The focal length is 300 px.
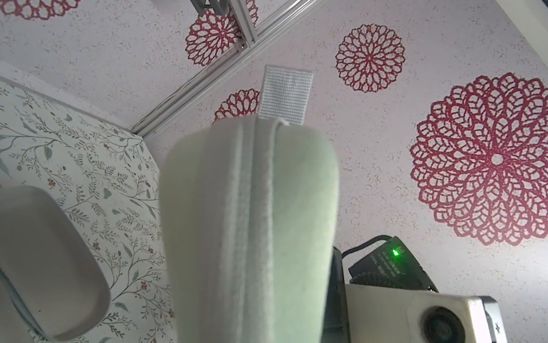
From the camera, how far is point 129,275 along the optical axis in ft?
1.556

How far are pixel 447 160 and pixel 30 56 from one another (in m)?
0.891

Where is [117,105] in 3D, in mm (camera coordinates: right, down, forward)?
(-390, -152, 749)

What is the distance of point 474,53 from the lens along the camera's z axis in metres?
0.757

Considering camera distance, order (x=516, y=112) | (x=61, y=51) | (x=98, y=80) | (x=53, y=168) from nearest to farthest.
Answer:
(x=53, y=168), (x=61, y=51), (x=98, y=80), (x=516, y=112)

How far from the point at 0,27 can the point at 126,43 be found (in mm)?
209

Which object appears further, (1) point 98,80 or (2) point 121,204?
(1) point 98,80

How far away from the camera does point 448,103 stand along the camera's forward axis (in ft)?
2.499

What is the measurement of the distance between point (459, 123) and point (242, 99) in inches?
21.60

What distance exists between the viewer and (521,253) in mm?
712

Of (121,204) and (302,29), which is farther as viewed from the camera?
(302,29)

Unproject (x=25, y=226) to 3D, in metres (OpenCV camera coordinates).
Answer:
(-0.309, 0.065, 0.355)

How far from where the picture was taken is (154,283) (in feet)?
1.692

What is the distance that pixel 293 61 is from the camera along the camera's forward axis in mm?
844

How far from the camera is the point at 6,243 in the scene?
32.4 cm

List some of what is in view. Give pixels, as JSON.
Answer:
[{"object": "mint green sleeve", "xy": [250, 260]}]

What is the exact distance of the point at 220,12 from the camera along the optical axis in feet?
1.894

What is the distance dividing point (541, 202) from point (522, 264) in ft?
0.457
